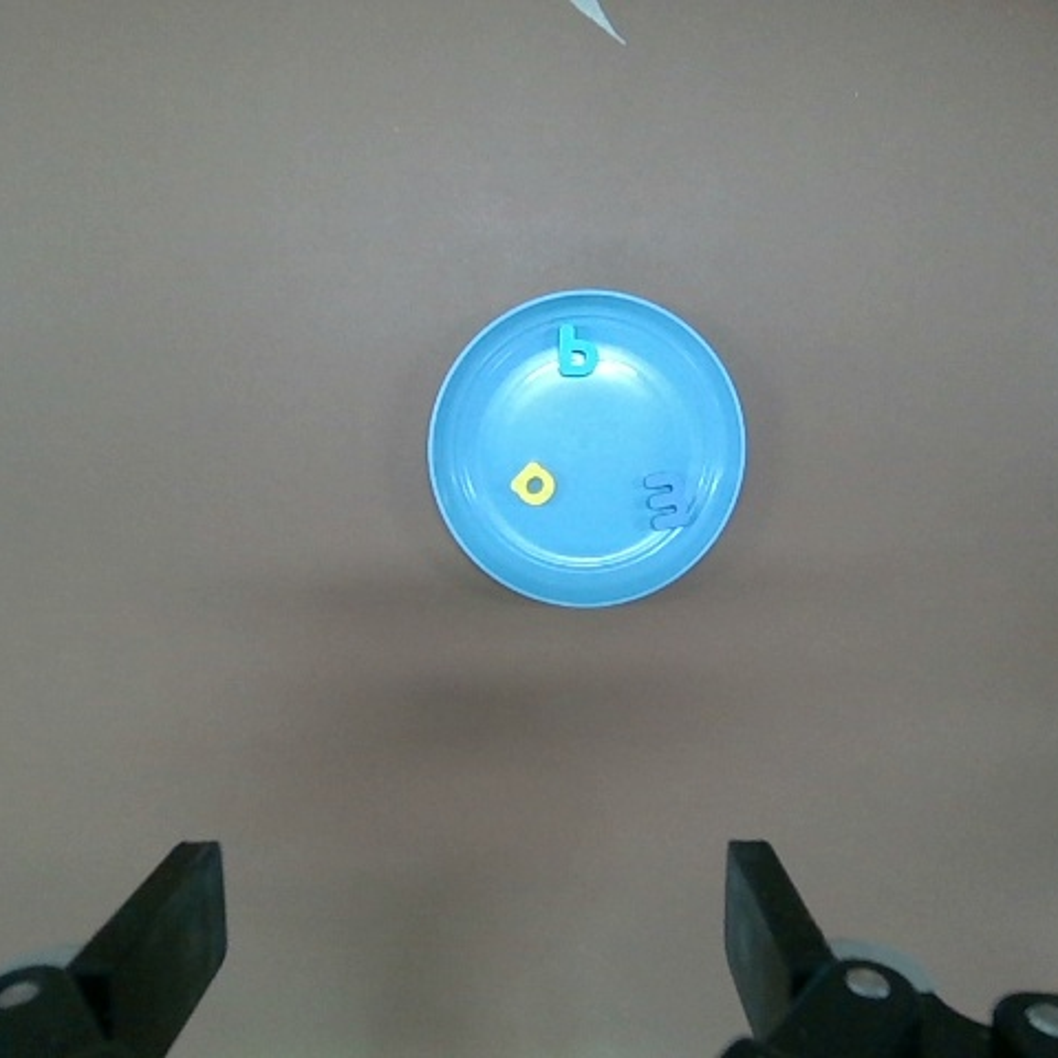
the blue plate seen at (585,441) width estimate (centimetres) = 19.5
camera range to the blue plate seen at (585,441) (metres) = 0.547
